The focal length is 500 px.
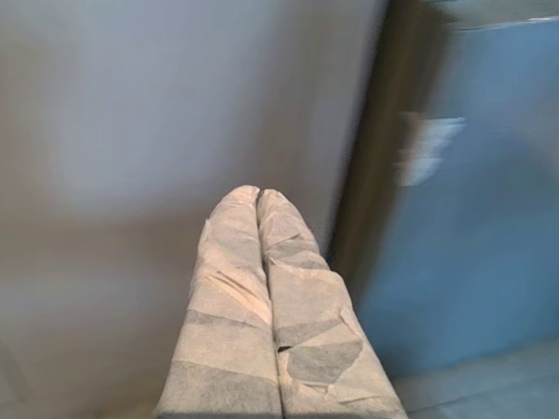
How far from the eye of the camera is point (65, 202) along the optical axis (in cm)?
55.9

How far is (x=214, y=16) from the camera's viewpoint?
47.8 cm

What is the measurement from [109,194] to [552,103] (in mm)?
510

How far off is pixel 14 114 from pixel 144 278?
0.319 m

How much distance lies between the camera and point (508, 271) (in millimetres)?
882

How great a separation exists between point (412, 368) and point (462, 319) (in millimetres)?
179

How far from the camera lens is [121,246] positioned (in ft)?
2.114

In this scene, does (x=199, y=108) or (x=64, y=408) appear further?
(x=64, y=408)

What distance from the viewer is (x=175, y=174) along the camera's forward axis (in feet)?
1.952

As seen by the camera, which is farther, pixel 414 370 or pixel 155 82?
pixel 414 370

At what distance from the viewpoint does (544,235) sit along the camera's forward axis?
0.831 m

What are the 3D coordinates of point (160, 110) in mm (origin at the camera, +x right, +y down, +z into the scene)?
(-127, -105, 525)

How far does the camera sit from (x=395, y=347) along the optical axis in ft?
3.200

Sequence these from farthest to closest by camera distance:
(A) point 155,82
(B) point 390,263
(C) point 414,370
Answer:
1. (C) point 414,370
2. (B) point 390,263
3. (A) point 155,82

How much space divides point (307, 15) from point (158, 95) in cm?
16.9

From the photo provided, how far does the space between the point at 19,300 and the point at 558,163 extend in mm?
731

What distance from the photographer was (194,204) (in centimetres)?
63.9

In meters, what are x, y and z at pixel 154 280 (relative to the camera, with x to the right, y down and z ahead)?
(-0.185, 0.105, 0.720)

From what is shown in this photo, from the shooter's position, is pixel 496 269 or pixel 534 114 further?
pixel 496 269

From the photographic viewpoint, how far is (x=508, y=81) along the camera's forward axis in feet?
1.837

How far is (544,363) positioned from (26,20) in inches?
46.72

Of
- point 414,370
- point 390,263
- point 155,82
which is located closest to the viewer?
point 155,82

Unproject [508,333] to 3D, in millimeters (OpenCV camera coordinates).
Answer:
(469, 259, 1107)
